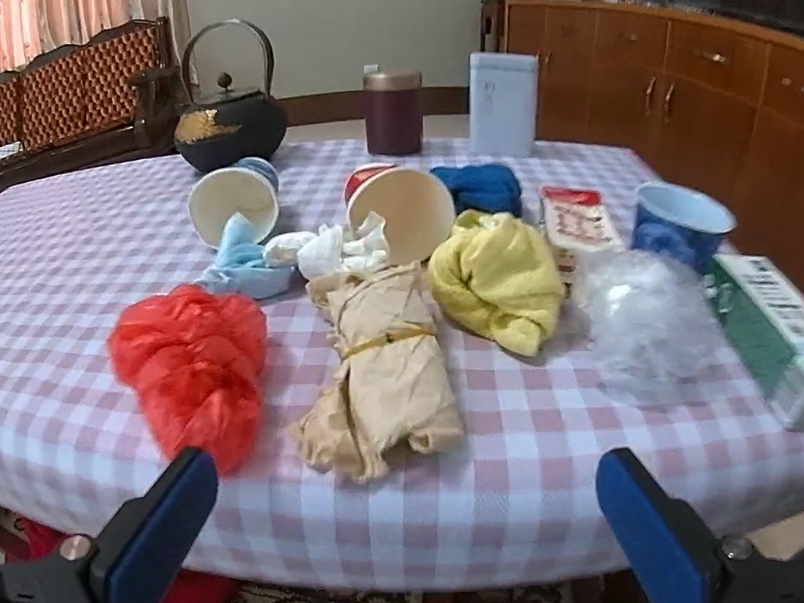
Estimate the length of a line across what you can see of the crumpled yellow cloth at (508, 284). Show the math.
True size ≈ 7.5 cm
Edge pixels: (440, 244), (559, 314)
Apparent size = sqrt((559 - 440)^2 + (314 - 244)^2) = 138 px
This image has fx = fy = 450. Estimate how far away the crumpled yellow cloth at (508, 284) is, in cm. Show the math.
Distance = focal length * true size / apparent size = 450 * 7.5 / 138 = 24.5 cm
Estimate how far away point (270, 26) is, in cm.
208.4
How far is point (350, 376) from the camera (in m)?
0.201
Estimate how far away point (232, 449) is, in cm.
17.0
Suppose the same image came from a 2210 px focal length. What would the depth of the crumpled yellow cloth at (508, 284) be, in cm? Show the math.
Distance = focal length * true size / apparent size = 2210 * 7.5 / 138 = 120.1 cm
